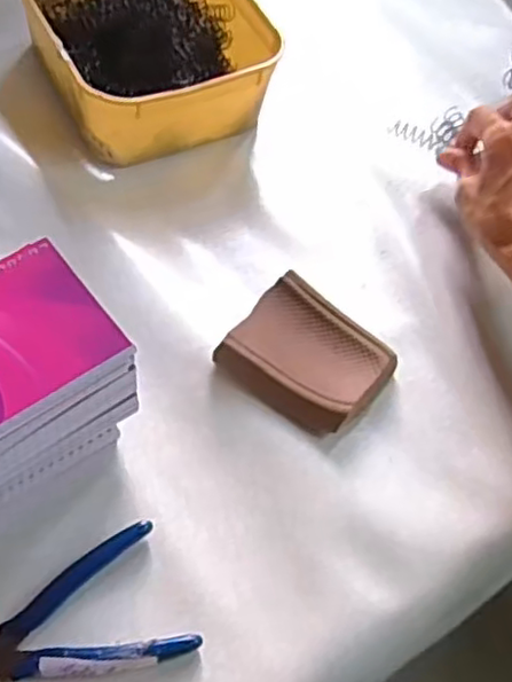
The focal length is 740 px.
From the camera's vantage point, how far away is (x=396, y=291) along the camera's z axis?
0.520 meters

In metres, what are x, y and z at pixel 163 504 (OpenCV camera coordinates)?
(-0.053, 0.092, 0.410)

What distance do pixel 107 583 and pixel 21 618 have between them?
0.154ft

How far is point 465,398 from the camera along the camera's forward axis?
0.484 meters

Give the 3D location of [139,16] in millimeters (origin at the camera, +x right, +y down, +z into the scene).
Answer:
(-87, -241, 541)

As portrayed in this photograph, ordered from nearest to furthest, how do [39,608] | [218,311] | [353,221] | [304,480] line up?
[39,608], [304,480], [218,311], [353,221]

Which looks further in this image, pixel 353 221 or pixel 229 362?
pixel 353 221

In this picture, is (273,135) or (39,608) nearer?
(39,608)

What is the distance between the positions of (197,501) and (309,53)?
0.424 meters

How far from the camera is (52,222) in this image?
0.491 metres

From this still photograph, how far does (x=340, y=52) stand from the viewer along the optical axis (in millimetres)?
663

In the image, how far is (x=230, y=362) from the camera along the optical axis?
0.445 metres

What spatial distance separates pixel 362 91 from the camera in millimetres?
633

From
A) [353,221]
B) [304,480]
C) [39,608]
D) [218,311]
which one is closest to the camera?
[39,608]

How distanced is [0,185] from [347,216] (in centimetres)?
25.2

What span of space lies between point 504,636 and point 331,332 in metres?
1.028

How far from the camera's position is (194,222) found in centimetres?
53.1

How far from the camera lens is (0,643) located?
1.157 ft

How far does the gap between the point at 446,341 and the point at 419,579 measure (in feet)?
0.529

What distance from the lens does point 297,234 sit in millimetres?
538

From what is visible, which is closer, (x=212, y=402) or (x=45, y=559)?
(x=45, y=559)

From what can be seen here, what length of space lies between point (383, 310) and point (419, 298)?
0.029 meters

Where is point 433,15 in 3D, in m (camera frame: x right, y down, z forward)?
(0.158, -0.295, 0.695)
